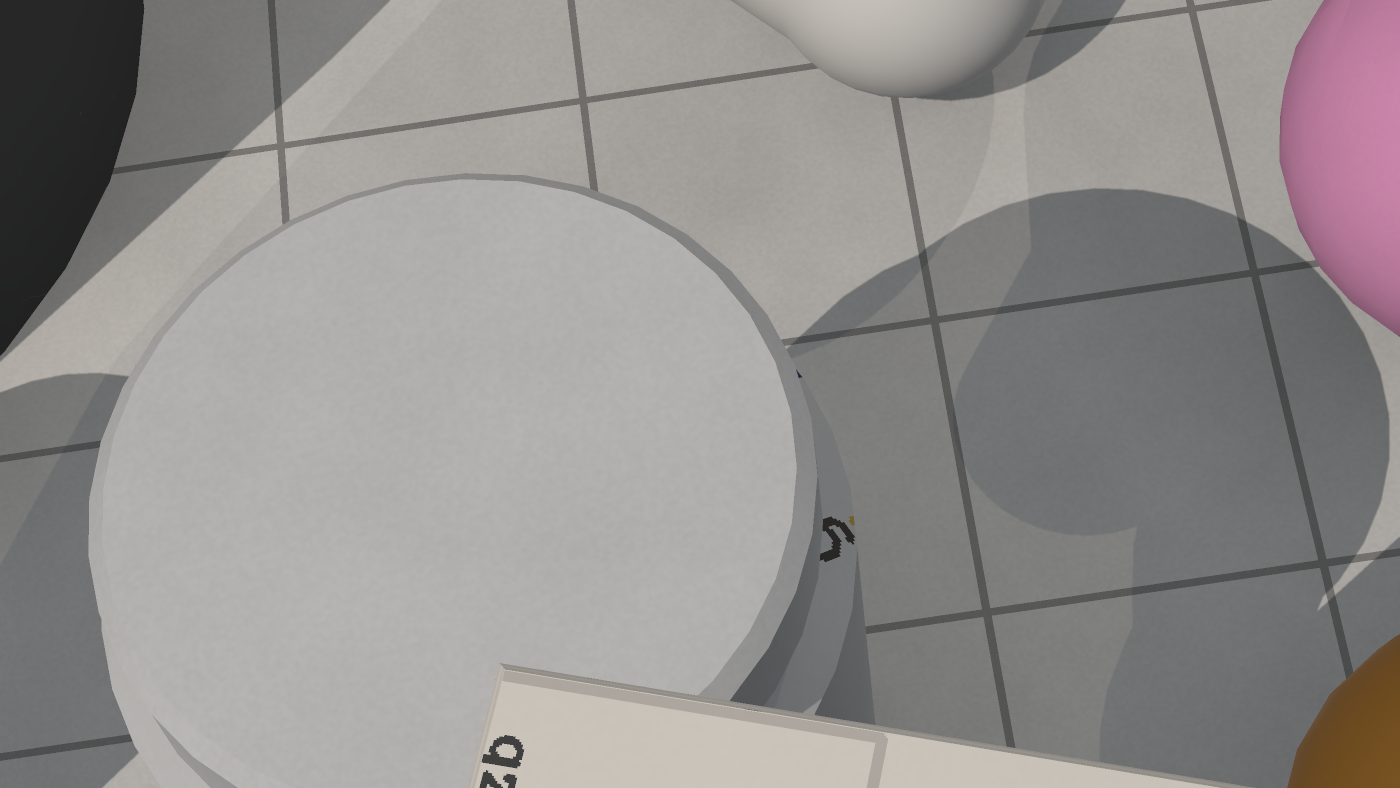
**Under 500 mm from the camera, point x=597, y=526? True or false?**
True

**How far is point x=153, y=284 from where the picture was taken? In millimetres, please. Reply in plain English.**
The range from the camera to point x=153, y=284 is 494 mm.

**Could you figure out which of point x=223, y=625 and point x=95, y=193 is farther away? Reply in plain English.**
Comparing point x=95, y=193 and point x=223, y=625, the more distant object is point x=95, y=193.

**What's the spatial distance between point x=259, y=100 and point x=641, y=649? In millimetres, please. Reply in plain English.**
From point x=259, y=100 to point x=641, y=649 it is 221 mm.

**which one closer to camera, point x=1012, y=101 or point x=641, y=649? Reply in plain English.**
Comparing how far point x=1012, y=101 and point x=641, y=649 are from the camera, the nearer is point x=641, y=649.

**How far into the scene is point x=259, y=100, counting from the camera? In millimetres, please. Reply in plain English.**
Point x=259, y=100 appears at a camera distance of 509 mm.

